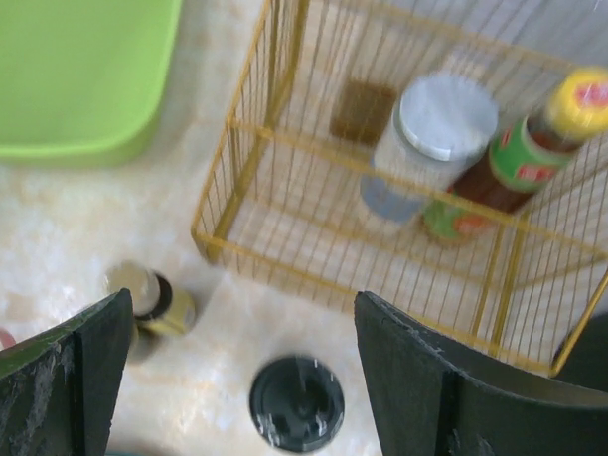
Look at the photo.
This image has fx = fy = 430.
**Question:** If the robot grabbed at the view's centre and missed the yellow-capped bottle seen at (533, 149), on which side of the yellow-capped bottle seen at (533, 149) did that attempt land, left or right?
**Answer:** Left

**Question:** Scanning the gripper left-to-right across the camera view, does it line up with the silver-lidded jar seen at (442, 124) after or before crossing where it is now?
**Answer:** After

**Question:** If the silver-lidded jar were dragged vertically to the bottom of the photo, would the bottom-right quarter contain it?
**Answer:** Yes

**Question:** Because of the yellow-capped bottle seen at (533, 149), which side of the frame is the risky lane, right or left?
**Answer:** Right

